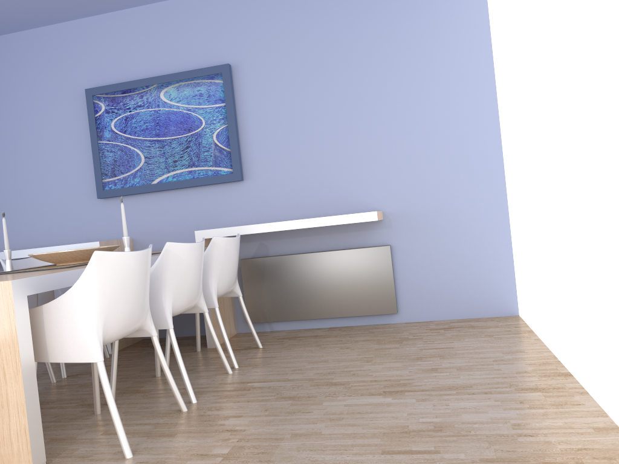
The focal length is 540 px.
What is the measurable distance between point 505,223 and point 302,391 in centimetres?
204

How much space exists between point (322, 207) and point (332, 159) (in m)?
0.37

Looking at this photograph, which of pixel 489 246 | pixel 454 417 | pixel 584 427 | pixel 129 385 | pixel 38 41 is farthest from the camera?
pixel 38 41

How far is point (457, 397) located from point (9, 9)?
424cm

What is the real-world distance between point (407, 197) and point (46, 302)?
8.38 feet

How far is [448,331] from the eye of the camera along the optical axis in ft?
11.6

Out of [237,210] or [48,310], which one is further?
[237,210]

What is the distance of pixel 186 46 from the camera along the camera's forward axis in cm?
426

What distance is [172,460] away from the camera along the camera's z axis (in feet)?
6.44

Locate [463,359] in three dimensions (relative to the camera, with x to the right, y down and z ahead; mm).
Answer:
(818, 680, 2851)

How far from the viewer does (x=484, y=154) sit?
12.5 feet

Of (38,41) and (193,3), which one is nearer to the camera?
(193,3)

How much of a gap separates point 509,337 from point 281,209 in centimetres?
187

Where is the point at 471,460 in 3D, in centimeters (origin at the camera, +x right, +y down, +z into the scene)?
(52, 73, 172)

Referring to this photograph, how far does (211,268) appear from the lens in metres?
3.23

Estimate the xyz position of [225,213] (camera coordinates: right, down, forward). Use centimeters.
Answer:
(-67, -15, 424)

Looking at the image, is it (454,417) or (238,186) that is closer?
(454,417)

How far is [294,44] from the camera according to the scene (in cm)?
407

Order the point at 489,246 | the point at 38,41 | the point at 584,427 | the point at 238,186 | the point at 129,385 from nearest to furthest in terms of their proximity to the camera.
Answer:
the point at 584,427
the point at 129,385
the point at 489,246
the point at 238,186
the point at 38,41

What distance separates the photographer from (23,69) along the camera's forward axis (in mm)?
4576

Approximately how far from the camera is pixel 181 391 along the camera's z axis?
283cm

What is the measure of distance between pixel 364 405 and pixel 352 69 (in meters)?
2.58

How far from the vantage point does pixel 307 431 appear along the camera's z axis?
210cm
